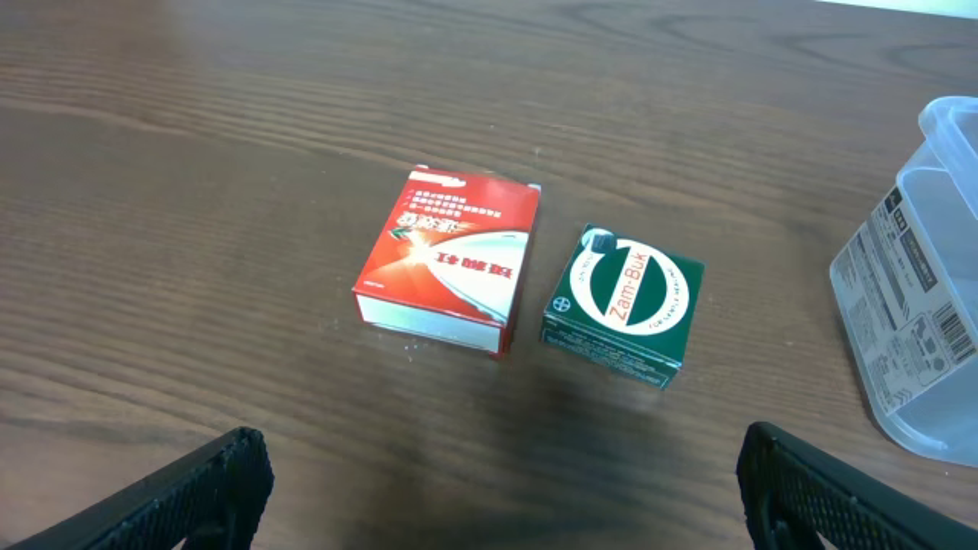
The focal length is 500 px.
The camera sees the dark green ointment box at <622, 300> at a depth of 22.7 centimeters.
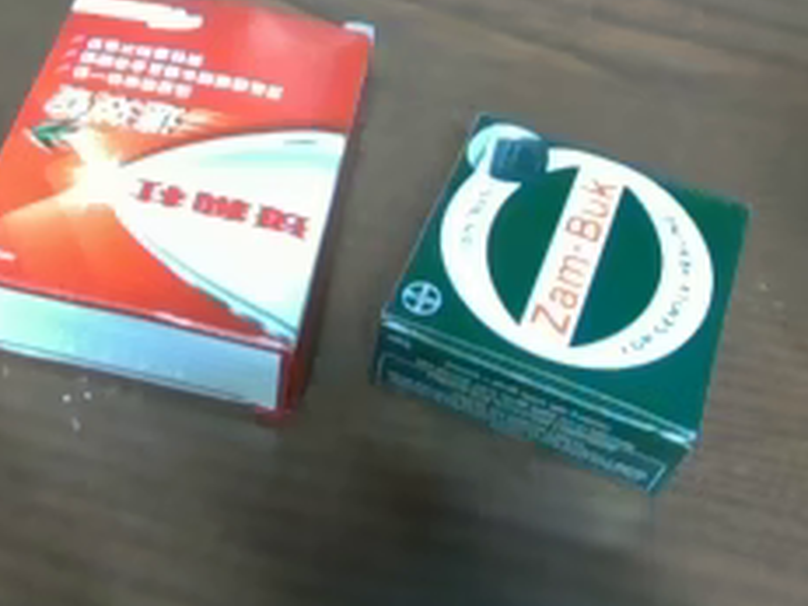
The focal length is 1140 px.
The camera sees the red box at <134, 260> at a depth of 22.3 centimeters.
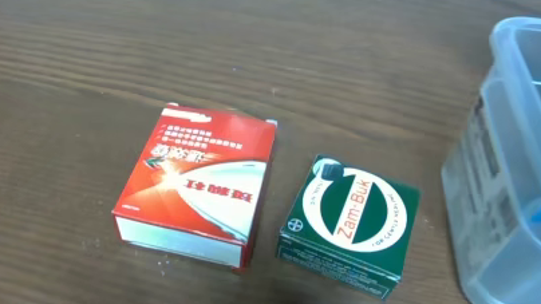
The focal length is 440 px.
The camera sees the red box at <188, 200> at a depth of 22.7 centimeters.
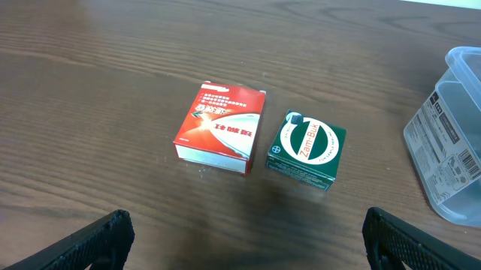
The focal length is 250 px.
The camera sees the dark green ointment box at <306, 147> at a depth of 22.7 centimeters.
